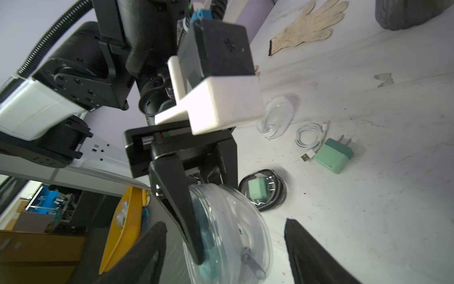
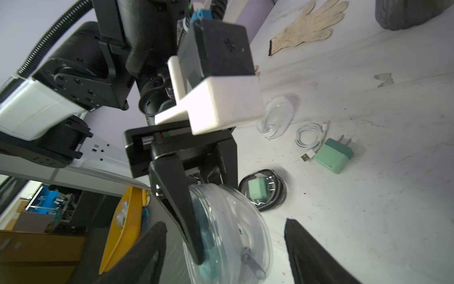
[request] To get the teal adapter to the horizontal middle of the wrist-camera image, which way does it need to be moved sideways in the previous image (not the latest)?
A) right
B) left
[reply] B) left
